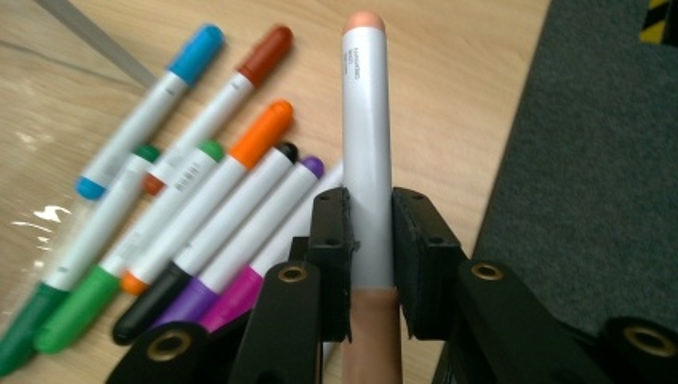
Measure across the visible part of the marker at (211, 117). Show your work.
Physical span ≈ 13.3 cm
Edge pixels: (148, 191), (288, 29)
Span in pixels = √((288 − 148)² + (191 − 29)²) = 214 px
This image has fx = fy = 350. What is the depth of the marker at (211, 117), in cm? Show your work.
Depth = focal length × physical span / span in pixels = 350 × 13.3 / 214 = 21.8 cm
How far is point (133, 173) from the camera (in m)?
0.199
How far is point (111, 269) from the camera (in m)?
0.180
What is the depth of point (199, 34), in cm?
22.5
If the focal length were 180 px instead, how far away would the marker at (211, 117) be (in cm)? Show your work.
Depth = focal length × physical span / span in pixels = 180 × 13.3 / 214 = 11.2 cm
